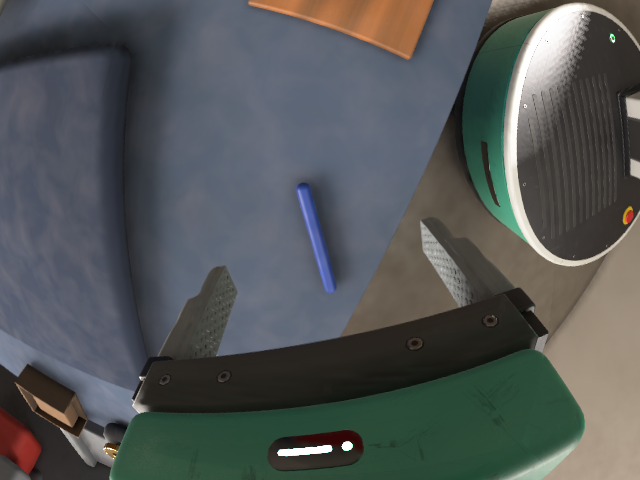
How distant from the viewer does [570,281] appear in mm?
865

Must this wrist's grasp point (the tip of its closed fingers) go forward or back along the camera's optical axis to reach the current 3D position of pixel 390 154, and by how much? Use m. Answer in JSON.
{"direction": "forward", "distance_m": 0.114}

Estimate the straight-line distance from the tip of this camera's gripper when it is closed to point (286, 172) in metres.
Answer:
0.146

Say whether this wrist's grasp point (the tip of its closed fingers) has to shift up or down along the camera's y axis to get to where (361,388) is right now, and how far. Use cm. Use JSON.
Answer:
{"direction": "down", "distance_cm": 2.3}

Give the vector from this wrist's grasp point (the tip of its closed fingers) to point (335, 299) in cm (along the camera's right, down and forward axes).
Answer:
(1.6, 6.1, 18.8)

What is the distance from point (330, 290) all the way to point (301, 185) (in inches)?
4.82

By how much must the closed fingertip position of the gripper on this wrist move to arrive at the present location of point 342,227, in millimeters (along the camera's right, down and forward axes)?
(21, -23, 147)

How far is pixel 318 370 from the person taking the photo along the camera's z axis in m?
0.068

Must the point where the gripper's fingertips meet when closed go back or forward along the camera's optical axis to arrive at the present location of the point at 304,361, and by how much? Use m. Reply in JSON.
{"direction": "back", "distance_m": 0.093}

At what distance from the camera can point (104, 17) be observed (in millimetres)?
196

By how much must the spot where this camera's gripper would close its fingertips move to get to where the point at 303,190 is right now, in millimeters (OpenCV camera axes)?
(-18, -57, 114)

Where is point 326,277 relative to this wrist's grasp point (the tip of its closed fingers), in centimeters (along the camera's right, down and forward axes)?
(0.5, 3.0, 15.7)

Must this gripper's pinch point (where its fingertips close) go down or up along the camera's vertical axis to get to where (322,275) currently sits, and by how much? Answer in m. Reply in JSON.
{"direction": "down", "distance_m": 0.028}

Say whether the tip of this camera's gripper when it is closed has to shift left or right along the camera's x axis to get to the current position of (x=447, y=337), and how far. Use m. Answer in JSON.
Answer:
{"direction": "right", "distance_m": 0.029}

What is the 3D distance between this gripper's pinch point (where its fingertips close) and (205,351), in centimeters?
8.0

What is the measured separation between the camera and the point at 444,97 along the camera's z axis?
0.253 meters

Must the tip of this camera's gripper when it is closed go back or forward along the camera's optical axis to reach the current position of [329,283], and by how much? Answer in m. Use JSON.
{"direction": "forward", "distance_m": 0.161}

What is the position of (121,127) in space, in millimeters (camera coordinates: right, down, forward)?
(-197, -111, 236)
